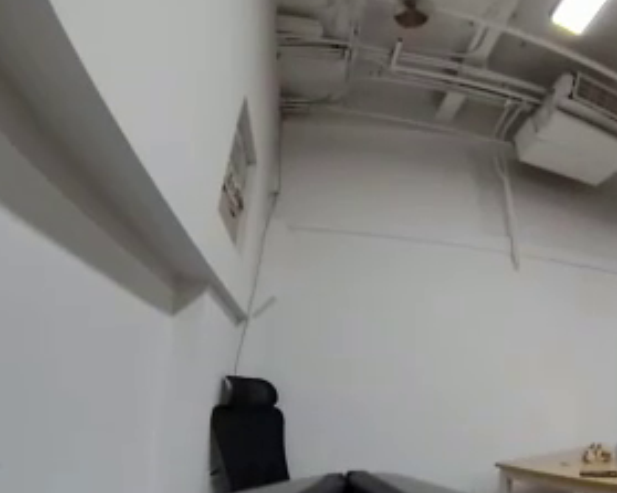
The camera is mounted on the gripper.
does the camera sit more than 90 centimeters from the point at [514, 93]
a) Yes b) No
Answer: a
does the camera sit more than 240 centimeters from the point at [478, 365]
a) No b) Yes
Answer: a
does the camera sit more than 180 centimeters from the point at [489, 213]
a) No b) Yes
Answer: b
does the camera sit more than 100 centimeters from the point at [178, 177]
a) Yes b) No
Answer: b
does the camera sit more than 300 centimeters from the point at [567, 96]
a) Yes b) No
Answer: b
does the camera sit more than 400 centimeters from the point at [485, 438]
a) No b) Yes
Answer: a
